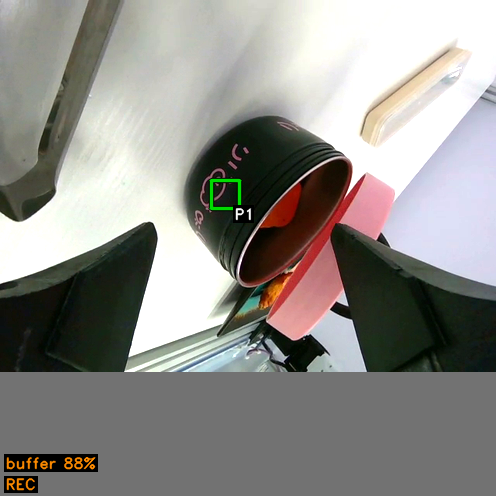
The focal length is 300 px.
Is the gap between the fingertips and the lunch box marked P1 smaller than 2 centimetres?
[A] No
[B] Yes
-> A
